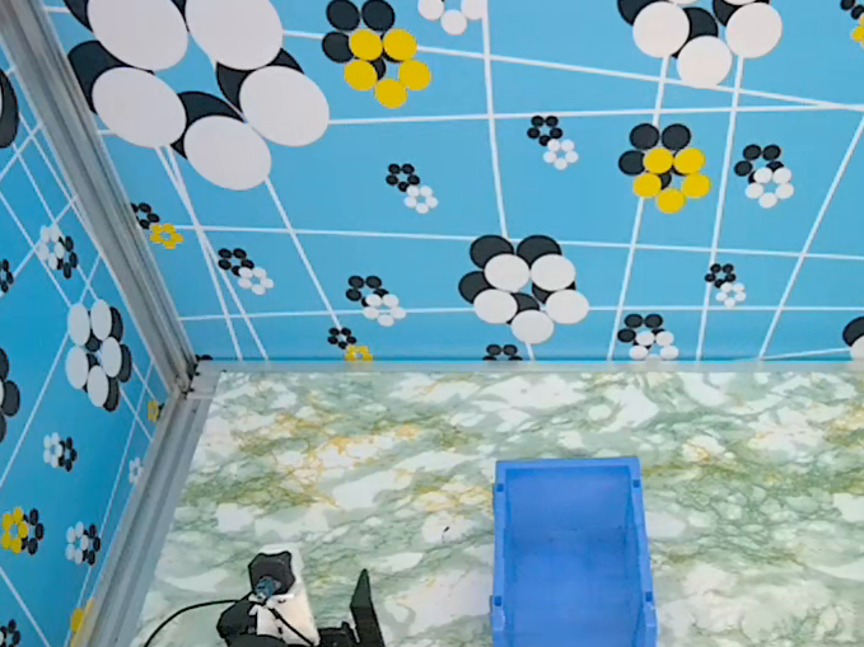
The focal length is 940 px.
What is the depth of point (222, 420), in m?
1.180
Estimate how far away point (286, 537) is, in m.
1.062
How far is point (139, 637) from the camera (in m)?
0.991
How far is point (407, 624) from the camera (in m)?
0.996
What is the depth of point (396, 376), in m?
1.222
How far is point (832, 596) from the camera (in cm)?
101.2
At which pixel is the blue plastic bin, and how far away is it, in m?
(570, 573), 1.027 m
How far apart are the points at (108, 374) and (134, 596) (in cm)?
26.7
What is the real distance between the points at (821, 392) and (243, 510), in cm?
72.6
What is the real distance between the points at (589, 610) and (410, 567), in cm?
20.7
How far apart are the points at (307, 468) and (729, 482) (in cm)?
50.6
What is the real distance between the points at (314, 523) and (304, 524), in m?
0.011
